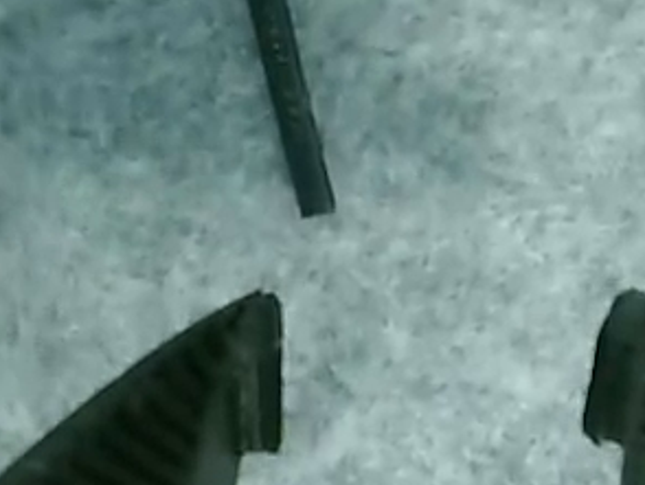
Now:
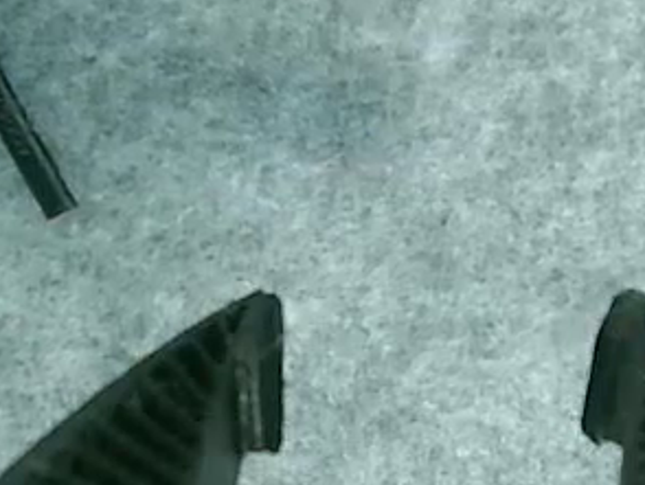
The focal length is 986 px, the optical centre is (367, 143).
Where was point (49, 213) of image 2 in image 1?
[304, 211]
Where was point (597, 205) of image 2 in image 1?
out of view
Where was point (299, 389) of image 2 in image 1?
[506, 462]
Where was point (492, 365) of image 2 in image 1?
out of view
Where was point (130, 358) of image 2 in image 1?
[335, 384]
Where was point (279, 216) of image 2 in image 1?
[540, 271]
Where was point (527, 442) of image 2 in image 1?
out of view
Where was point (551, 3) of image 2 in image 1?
out of view
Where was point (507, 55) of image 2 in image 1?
out of view
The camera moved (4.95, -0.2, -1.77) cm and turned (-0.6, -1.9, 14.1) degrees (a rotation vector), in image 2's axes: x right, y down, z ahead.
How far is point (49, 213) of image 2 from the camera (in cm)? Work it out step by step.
Same point in image 1: (304, 211)
Lens distortion: small
Without the rotation = (304, 211) rotated by (0.6, 1.9, -14.1) degrees = (354, 210)
Parallax in x = 354 - 49 = 305 px
Pixels from centre = 354 - 367 = -13 px
Depth = (focal length * move right - pixels from centre * move ahead) / parallax = (986 * 4.95 - (-13) * (-1.77)) / 305 = (4880.7 - 23.01) / 305 = 4857.69 / 305 = 15.9 cm
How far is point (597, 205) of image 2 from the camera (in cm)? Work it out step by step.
Same point in image 1: out of view, so can't triangulate
Estimated depth ≈ 16.7 cm
